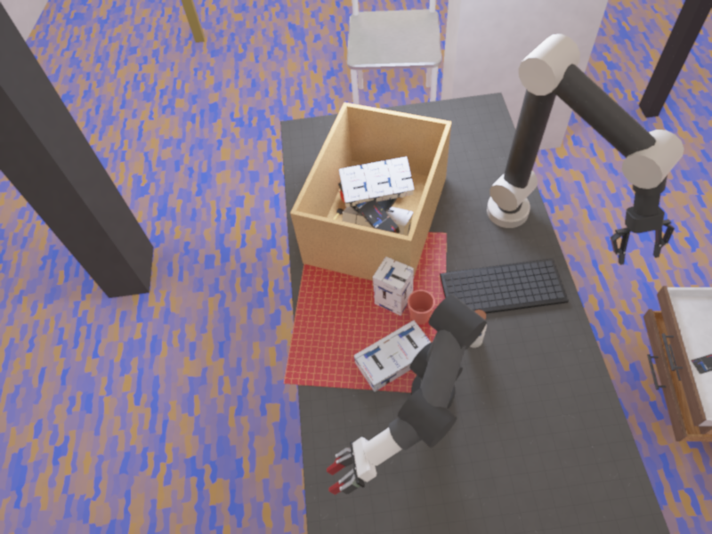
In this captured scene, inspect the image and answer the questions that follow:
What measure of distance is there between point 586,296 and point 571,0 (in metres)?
1.191

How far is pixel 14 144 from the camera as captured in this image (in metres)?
1.818

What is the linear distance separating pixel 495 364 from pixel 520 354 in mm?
67

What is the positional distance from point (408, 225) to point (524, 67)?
0.508 meters

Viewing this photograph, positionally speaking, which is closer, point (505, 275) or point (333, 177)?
point (505, 275)

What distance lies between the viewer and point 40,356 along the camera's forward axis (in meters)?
2.475

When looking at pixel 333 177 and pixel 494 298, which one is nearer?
pixel 494 298

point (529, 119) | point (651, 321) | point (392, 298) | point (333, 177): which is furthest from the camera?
point (651, 321)

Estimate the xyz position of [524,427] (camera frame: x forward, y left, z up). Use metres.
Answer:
(1.298, -0.379, -0.361)

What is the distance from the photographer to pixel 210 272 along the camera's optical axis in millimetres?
2654

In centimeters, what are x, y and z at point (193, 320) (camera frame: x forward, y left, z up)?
(252.3, 70.9, -23.5)

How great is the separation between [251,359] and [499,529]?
142.8cm

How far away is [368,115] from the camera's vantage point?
1.586 metres

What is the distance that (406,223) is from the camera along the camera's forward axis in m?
1.508

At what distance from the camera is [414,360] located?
1.210 meters

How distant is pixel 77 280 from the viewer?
267.7cm

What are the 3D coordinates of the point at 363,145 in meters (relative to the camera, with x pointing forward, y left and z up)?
(1.692, -0.022, 0.356)

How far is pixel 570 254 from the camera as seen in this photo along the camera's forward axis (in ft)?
8.474

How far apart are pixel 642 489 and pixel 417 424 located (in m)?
0.539

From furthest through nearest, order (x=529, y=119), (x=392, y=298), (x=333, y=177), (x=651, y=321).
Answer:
1. (x=651, y=321)
2. (x=333, y=177)
3. (x=392, y=298)
4. (x=529, y=119)

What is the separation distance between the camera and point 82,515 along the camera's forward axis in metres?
2.109

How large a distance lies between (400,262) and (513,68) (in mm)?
1485

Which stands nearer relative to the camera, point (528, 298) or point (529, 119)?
point (529, 119)
